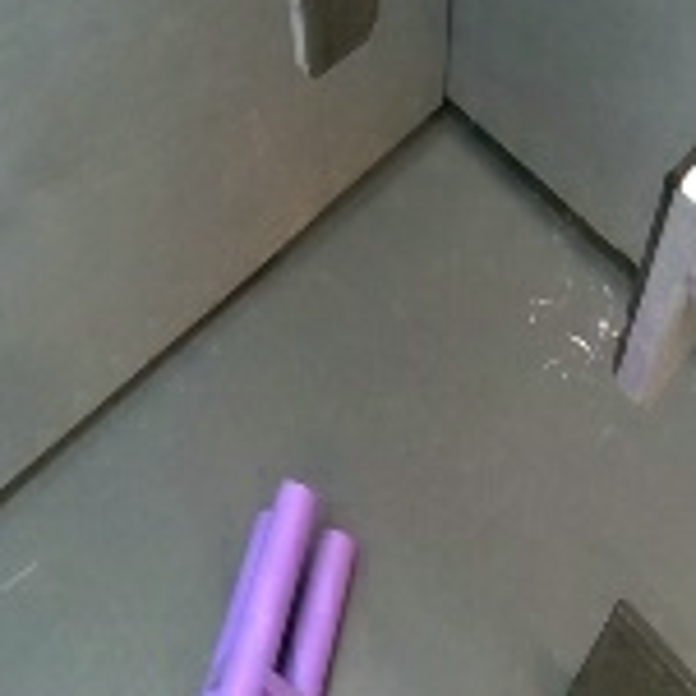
[request] Depth reading at the spot at pixel (352, 260), in meters? Answer in JSON.
[reply] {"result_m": 0.368}
[request] Report the depth value at the spot at pixel (94, 495). Use meters. Answer in JSON.
[reply] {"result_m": 0.325}
[request] Say the depth of the spot at pixel (43, 523). Use meters. Answer in JSON.
[reply] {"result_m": 0.322}
[request] Say whether the spot at pixel (297, 536) is located less than 0.14 meters from the camera that shot this. Answer in JSON.
[reply] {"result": false}
[request] Can you tell how far the spot at pixel (149, 606) is from the camera, in meters? Answer in JSON.
[reply] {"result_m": 0.300}
[request] How far do you reckon the spot at pixel (43, 523) is from the spot at pixel (94, 495), in meters? Answer in JSON.
[reply] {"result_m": 0.021}
[request] From this vantage point, how far off is the spot at pixel (601, 486), in meters? Answer in JSON.
[reply] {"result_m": 0.301}
[request] Could you work out the distance between the spot at pixel (601, 486) and the spot at pixel (149, 606), in meters? Answer in JSON.
[reply] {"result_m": 0.190}
